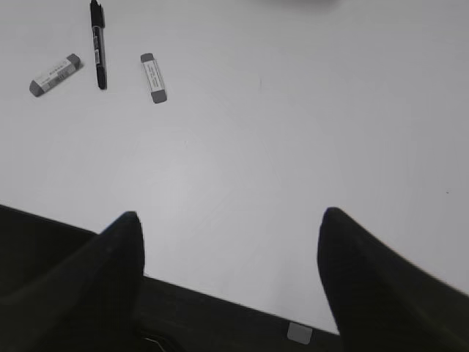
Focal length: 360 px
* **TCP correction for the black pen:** 15.0cm to the left, 1.8cm up
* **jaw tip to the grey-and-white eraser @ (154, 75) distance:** 32.5cm
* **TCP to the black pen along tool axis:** 34.6cm
